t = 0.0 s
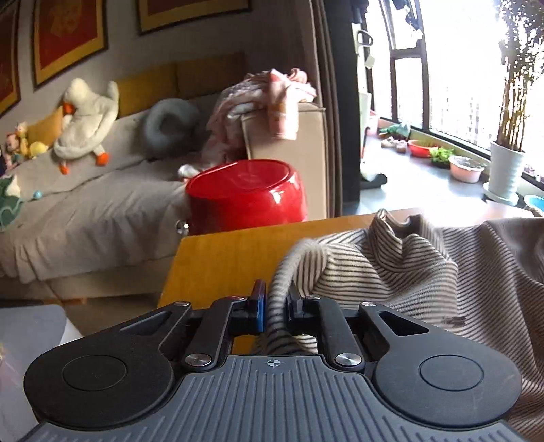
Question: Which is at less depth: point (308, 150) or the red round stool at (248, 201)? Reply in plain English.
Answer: For point (308, 150) versus the red round stool at (248, 201), closer to the camera is the red round stool at (248, 201).

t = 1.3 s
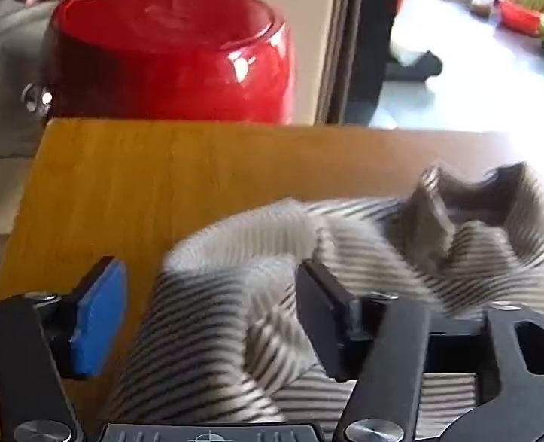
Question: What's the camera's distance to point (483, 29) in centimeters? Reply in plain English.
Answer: The estimated depth of point (483, 29) from the camera is 236.2 cm.

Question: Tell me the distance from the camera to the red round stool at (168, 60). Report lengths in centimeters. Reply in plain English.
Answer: Looking through the camera, the red round stool at (168, 60) is about 42.9 cm away.

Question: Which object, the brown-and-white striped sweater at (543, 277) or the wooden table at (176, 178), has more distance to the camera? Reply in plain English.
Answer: Of the brown-and-white striped sweater at (543, 277) and the wooden table at (176, 178), the more distant from the viewpoint is the wooden table.

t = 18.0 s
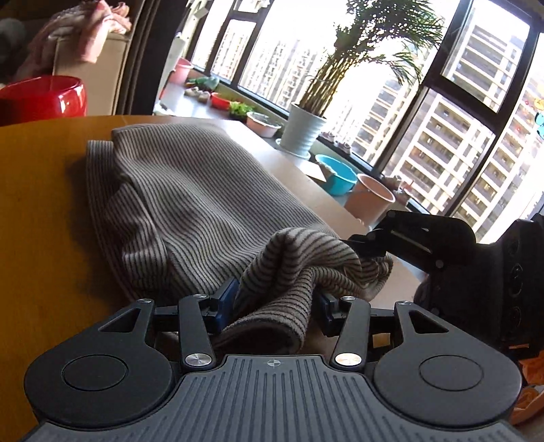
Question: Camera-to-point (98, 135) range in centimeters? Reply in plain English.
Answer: Looking through the camera, point (98, 135) is about 28.0 cm away.

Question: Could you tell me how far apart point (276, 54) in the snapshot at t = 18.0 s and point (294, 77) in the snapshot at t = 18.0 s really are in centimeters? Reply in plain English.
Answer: The straight-line distance between point (276, 54) in the snapshot at t = 18.0 s and point (294, 77) in the snapshot at t = 18.0 s is 39.9 cm.

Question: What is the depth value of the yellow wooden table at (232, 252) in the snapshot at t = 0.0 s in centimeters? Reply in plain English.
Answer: The yellow wooden table at (232, 252) in the snapshot at t = 0.0 s has a depth from the camera of 32.5 cm.

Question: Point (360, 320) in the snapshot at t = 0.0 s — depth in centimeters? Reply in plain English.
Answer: The distance between the lens and point (360, 320) in the snapshot at t = 0.0 s is 8.7 cm.

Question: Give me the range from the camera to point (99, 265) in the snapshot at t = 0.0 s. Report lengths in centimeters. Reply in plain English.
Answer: Point (99, 265) in the snapshot at t = 0.0 s lies at roughly 80.1 cm from the camera.

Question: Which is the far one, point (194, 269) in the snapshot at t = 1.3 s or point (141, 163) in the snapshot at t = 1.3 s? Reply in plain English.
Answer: Checking point (194, 269) in the snapshot at t = 1.3 s against point (141, 163) in the snapshot at t = 1.3 s, the farther from the camera turns out to be point (141, 163) in the snapshot at t = 1.3 s.

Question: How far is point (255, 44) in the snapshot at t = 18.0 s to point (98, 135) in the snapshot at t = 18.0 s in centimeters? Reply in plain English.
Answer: Point (255, 44) in the snapshot at t = 18.0 s and point (98, 135) in the snapshot at t = 18.0 s sit about 296.1 cm from each other.

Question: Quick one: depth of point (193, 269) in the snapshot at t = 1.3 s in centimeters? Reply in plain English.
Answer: Measured from the camera, point (193, 269) in the snapshot at t = 1.3 s is 19.6 cm away.

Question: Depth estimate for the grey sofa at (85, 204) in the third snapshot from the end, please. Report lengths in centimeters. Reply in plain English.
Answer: The photo places the grey sofa at (85, 204) in the third snapshot from the end at a depth of 80.9 cm.

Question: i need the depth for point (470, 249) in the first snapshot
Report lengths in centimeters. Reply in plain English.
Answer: Point (470, 249) in the first snapshot appears at a camera distance of 18.5 cm.

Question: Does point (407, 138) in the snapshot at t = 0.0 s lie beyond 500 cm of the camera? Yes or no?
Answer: No

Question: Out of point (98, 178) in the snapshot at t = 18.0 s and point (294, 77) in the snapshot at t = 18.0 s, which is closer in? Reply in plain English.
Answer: Of point (98, 178) in the snapshot at t = 18.0 s and point (294, 77) in the snapshot at t = 18.0 s, the lower depth value goes to point (98, 178) in the snapshot at t = 18.0 s.

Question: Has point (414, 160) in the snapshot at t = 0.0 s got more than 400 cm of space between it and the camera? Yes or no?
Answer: No

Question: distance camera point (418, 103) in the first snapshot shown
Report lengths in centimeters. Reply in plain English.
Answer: The photo places point (418, 103) in the first snapshot shown at a depth of 248.5 cm.

